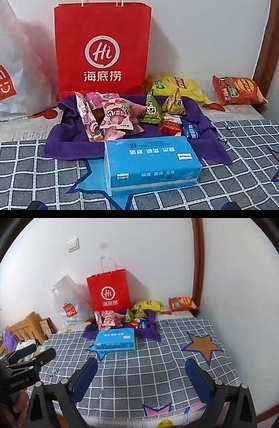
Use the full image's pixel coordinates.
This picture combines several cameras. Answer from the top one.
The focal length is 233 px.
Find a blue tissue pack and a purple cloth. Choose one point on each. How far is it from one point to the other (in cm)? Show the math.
Blue tissue pack: pixel (152, 167), depth ≈ 36.5 cm
Purple cloth: pixel (63, 146), depth ≈ 42.6 cm
Difference across the image ≈ 16.6 cm
Depth difference = 42.6 − 36.5 = 6.1 cm
Distance = √(difference across the image² + depth difference²) = √(16.6² + 6.1²) = 17.7 cm
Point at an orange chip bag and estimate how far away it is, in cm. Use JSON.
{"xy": [238, 90], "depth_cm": 70.1}
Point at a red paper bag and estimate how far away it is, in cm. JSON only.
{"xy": [103, 48], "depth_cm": 52.7}
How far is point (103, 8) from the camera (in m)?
0.464
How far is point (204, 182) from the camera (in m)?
0.421
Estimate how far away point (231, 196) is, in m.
0.392
